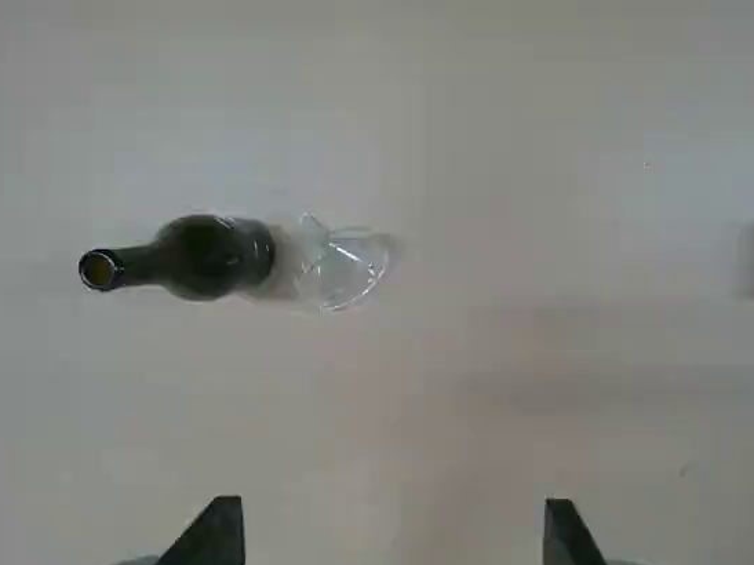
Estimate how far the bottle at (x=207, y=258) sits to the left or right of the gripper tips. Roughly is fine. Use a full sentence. Measured left/right from the fingertips, the bottle at (x=207, y=258) sits 20 centimeters to the left.
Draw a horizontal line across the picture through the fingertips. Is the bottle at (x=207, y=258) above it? Yes.
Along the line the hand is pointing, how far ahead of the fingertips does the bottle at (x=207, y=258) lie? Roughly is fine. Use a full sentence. Only counting the approach direction, the bottle at (x=207, y=258) is forward of the fingertip plane by 34 centimeters.
